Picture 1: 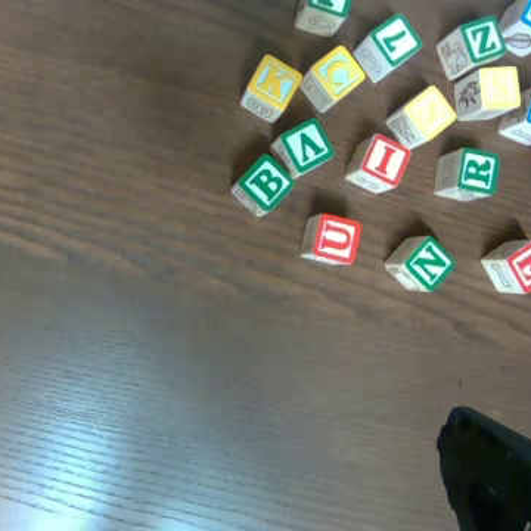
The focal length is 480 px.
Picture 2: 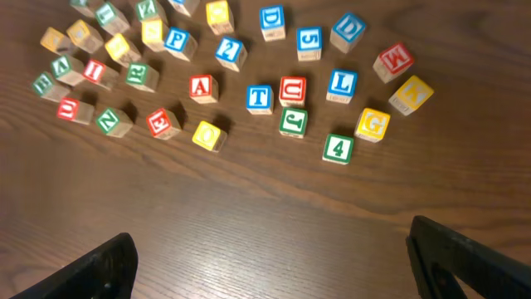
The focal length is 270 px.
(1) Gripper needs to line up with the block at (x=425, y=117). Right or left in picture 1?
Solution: right
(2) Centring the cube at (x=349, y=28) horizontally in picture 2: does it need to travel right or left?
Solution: left
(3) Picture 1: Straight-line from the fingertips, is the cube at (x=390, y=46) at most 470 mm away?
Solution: yes
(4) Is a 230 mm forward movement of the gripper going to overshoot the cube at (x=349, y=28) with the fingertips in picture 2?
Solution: no
